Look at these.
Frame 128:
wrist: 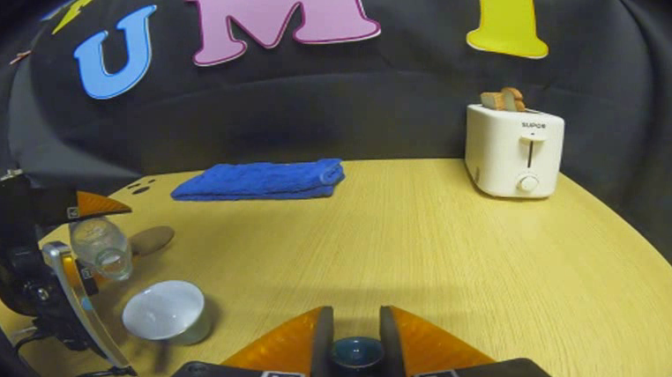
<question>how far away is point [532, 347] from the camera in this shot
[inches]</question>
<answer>4.8 inches</answer>
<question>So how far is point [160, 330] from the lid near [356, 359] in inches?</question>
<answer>7.1 inches</answer>
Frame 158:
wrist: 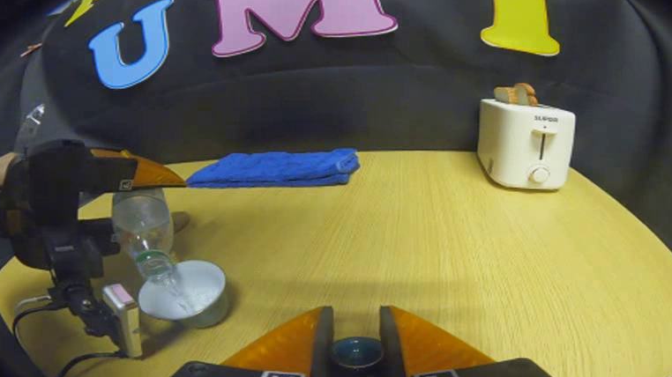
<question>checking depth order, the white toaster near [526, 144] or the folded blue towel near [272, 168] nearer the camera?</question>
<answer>the white toaster</answer>
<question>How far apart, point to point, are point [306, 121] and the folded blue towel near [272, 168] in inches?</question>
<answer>5.9 inches</answer>
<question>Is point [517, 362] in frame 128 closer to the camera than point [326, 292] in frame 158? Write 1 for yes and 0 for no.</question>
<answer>1</answer>
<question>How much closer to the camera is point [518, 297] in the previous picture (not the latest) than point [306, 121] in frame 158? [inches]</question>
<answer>15.5 inches</answer>
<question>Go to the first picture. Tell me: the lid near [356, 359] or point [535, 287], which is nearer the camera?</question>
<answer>the lid near [356, 359]</answer>
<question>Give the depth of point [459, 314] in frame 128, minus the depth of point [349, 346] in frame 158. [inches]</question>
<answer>2.9 inches</answer>
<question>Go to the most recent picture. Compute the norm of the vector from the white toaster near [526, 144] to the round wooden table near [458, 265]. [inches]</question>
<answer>10.2 inches</answer>
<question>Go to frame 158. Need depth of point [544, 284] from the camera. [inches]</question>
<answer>6.9 inches</answer>
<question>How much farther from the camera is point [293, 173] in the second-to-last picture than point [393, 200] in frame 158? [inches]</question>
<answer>5.6 inches</answer>
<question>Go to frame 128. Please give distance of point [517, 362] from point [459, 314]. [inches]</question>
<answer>5.5 inches</answer>
